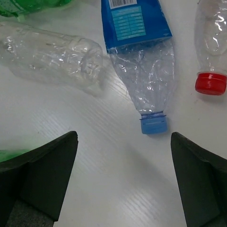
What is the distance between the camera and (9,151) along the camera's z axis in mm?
296

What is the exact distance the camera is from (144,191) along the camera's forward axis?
0.784 ft

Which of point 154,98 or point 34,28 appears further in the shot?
point 34,28

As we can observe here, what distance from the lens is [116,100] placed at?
254 mm

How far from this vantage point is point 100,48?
0.864 ft

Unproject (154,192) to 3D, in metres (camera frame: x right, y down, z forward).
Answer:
(0.053, 0.101, 0.235)

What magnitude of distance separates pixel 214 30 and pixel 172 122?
11.6 centimetres

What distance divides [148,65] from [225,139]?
0.427ft

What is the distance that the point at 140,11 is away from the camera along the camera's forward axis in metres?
0.208

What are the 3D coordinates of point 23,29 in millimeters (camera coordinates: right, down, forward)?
(-140, -132, 302)

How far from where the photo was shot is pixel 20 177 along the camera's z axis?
0.079 metres

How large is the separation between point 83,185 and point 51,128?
94 millimetres

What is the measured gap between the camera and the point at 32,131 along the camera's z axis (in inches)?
11.44

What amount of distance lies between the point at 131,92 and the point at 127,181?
0.117m

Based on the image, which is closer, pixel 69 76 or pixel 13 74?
pixel 69 76

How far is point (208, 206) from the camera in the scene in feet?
0.242

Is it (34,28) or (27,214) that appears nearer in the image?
(27,214)
